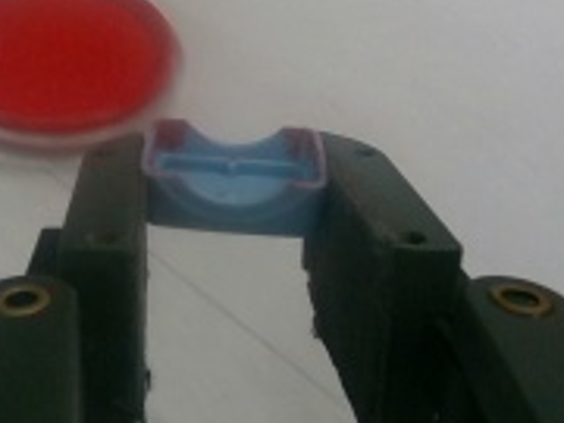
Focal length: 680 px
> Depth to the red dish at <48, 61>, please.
approximately 19.4 centimeters
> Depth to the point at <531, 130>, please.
approximately 24.3 centimeters
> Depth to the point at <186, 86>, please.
approximately 21.9 centimeters
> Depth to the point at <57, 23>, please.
approximately 20.5 centimeters
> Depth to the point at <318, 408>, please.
approximately 16.2 centimeters
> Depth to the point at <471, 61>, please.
approximately 26.1 centimeters
